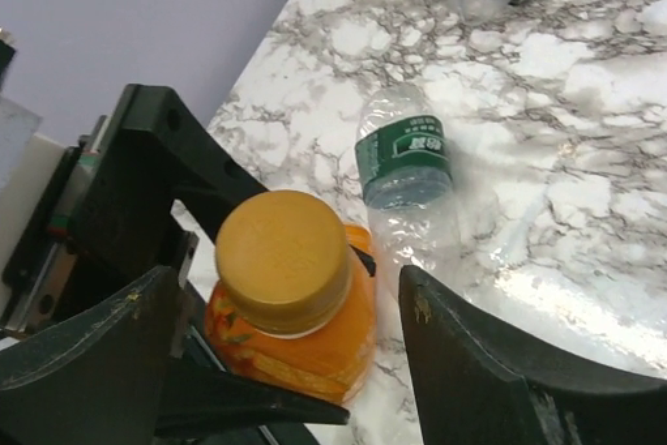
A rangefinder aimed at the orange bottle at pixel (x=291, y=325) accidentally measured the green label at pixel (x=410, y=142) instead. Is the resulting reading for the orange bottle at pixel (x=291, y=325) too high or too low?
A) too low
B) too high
B
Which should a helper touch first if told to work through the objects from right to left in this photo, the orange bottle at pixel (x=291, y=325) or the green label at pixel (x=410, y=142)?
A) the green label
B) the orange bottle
A
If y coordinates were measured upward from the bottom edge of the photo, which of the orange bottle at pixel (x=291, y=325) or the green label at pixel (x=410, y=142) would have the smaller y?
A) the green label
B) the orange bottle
B
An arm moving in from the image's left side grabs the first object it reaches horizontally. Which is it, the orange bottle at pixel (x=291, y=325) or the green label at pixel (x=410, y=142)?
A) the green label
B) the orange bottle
B
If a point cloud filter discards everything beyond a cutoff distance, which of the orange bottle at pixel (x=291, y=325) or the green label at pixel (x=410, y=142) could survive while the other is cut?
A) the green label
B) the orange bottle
B
